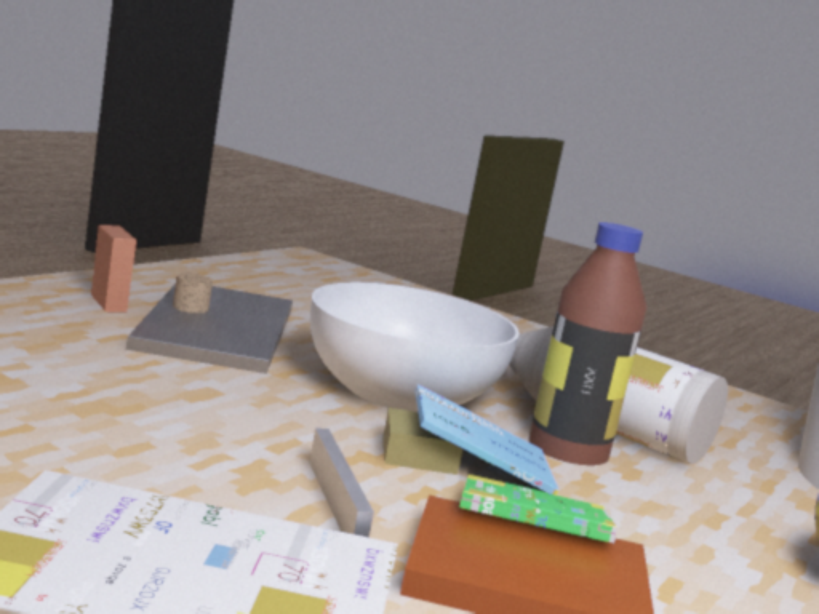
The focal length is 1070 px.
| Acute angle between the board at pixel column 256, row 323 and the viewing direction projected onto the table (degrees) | 3° |
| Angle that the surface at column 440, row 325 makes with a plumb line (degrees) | 17° |
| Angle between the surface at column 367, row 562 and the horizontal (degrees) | 0° |
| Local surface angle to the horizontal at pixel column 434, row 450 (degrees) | 90° |
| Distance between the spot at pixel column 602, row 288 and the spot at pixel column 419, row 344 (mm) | 126 mm |
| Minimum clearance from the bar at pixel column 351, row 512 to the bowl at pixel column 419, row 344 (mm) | 94 mm |
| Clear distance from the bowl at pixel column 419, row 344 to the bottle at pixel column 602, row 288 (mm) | 29 mm |
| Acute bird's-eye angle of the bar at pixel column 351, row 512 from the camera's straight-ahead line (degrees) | 19° |
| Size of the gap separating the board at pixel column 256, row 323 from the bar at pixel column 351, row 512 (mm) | 155 mm |
